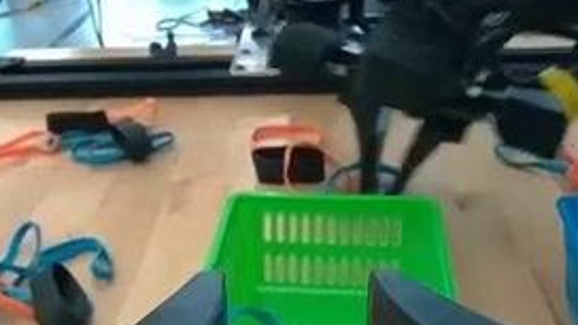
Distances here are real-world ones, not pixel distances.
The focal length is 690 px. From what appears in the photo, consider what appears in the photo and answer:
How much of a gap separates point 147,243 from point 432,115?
0.644 ft

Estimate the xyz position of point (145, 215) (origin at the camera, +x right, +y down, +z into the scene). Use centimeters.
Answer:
(-10.1, 3.8, 47.8)

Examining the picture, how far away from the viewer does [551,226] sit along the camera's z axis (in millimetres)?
455

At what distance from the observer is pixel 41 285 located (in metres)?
0.370

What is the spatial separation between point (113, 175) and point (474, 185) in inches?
10.74

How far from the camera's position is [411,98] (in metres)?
0.380

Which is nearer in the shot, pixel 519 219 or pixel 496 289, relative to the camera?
pixel 496 289

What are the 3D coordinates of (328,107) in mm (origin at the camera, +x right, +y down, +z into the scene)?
(35, -51, 649)

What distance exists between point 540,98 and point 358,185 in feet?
0.429

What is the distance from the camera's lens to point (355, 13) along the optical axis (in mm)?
668

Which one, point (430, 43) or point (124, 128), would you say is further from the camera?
point (124, 128)

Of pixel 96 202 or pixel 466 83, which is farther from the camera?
pixel 96 202

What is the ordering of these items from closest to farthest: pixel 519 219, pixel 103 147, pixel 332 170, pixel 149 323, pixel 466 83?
pixel 149 323
pixel 466 83
pixel 519 219
pixel 332 170
pixel 103 147

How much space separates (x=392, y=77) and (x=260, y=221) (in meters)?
0.106

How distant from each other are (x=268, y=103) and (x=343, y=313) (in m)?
0.324

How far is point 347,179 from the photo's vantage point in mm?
496

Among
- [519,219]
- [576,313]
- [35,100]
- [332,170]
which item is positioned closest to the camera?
[576,313]

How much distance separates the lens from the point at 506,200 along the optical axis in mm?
488

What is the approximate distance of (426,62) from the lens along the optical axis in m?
0.369

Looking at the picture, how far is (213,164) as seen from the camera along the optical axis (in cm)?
54.7

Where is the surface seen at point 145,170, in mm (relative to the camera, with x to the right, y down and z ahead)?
(-115, 7, 542)

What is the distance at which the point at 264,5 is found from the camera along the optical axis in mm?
695

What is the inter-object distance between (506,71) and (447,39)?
32.2 cm
